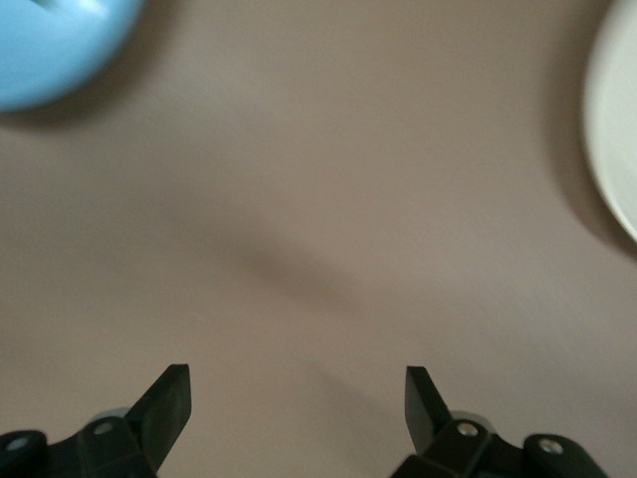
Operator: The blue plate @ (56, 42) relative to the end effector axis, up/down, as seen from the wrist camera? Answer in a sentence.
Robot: Looking through the wrist camera, the vertical separation between the gripper's forward line and the blue plate is 173 millimeters up.
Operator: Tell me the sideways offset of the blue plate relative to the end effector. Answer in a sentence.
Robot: The lateral move that lines the hand up with the blue plate is 144 millimeters left.
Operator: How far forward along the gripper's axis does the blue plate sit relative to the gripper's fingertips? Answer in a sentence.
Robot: Counting only the direction the gripper points, the blue plate is ahead of the jaw tips by 73 millimeters.
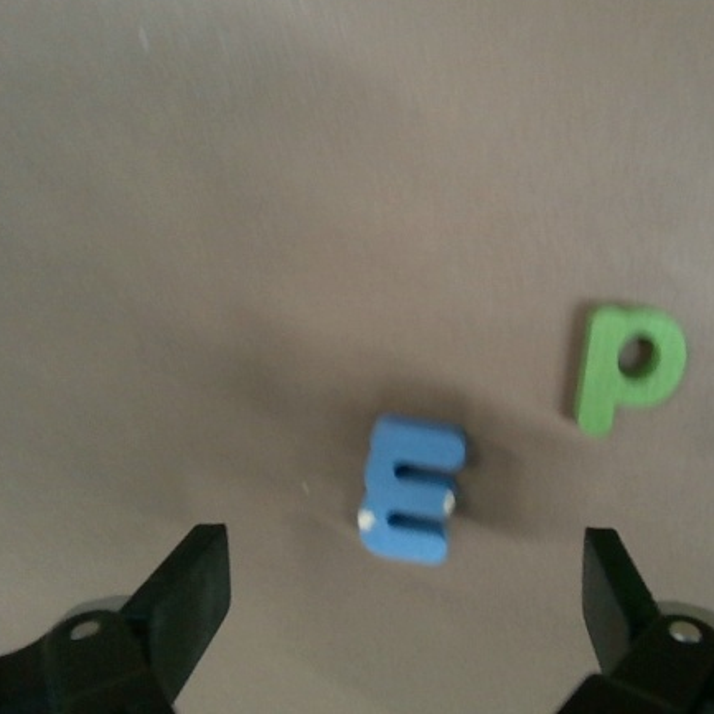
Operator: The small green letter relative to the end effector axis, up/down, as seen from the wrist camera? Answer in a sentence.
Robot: Looking through the wrist camera, the vertical separation between the gripper's forward line and the small green letter is 47 millimeters up.
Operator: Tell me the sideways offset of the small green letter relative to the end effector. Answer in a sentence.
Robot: The lateral move that lines the hand up with the small green letter is 50 millimeters right.
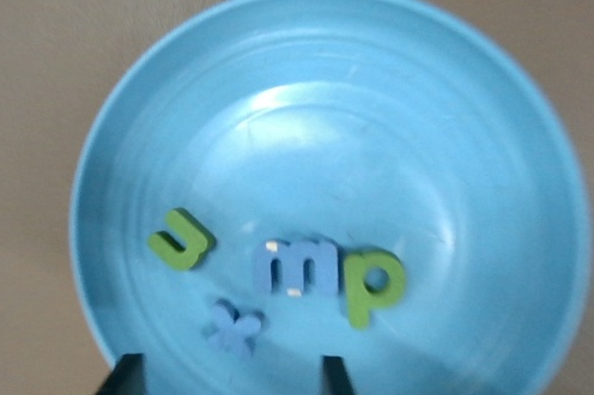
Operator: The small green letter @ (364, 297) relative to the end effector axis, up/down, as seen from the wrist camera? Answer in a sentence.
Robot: Looking through the wrist camera, the vertical separation between the gripper's forward line and the small green letter @ (364, 297) is 26 millimeters up.
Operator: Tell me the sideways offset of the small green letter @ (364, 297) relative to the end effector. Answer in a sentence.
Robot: The lateral move that lines the hand up with the small green letter @ (364, 297) is 54 millimeters right.
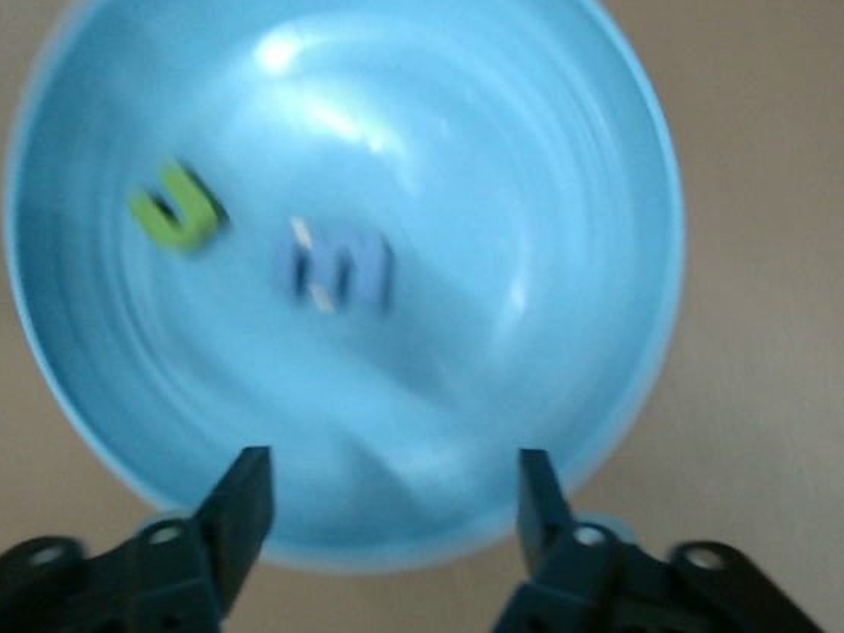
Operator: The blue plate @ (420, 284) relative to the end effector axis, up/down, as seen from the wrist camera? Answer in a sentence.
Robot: Looking through the wrist camera, the vertical separation between the gripper's forward line and the blue plate is 55 millimeters up.
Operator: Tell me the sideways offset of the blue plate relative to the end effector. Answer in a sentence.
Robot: The lateral move that lines the hand up with the blue plate is 7 millimeters right.
